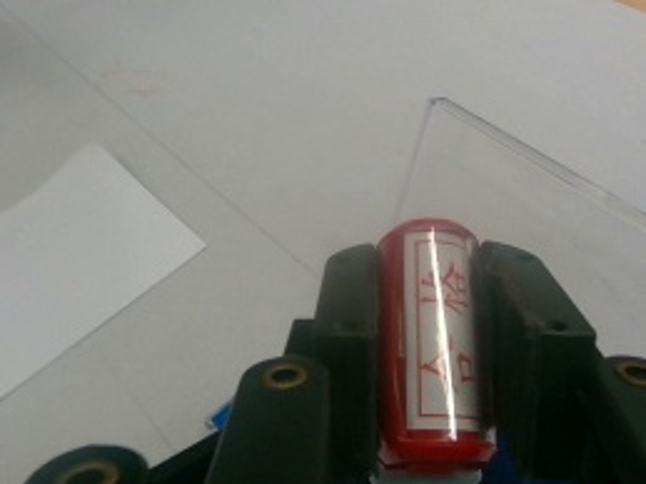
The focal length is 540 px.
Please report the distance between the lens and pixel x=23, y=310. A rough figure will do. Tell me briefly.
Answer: Roughly 26 cm.
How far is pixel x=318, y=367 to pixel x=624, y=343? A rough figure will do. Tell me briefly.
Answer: My estimate is 19 cm.
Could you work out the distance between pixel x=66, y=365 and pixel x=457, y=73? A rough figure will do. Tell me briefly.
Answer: About 27 cm apart.
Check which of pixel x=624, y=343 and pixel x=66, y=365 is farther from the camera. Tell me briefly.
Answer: My answer is pixel x=66, y=365.
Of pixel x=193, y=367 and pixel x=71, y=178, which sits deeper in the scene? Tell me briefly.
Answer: Looks like pixel x=71, y=178.
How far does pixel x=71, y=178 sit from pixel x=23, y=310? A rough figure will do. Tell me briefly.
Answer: Looks like 8 cm.
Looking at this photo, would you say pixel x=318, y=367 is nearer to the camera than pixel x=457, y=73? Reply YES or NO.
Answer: YES
